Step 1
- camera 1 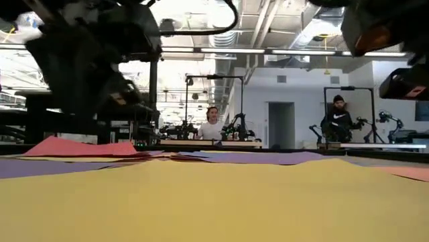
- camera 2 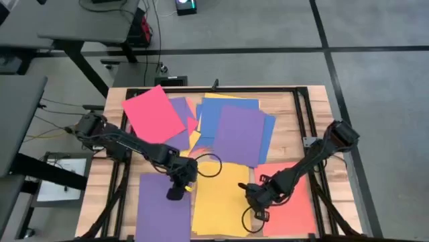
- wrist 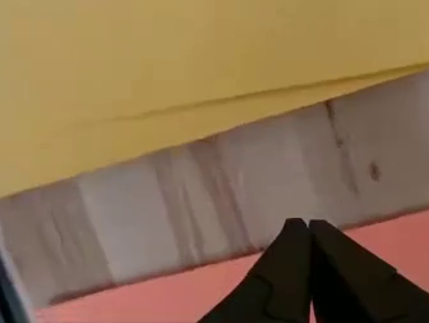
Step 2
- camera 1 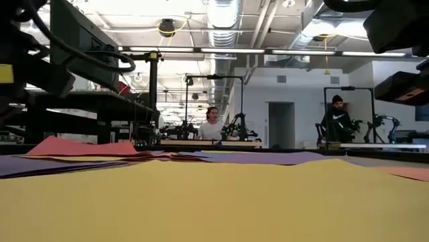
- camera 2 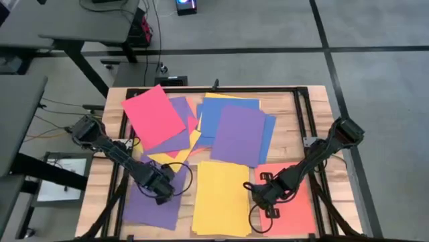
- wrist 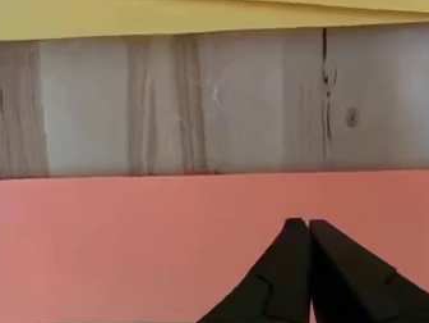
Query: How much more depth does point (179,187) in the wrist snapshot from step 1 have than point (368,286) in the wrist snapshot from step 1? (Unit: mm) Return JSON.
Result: {"result_mm": 85}
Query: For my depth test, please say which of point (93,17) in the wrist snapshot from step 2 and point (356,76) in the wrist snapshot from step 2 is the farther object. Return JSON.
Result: {"result": "point (93,17) in the wrist snapshot from step 2"}
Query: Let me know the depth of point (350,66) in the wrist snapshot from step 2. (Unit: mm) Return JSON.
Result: {"result_mm": 120}
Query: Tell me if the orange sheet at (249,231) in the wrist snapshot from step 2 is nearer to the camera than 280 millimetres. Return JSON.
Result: {"result": true}
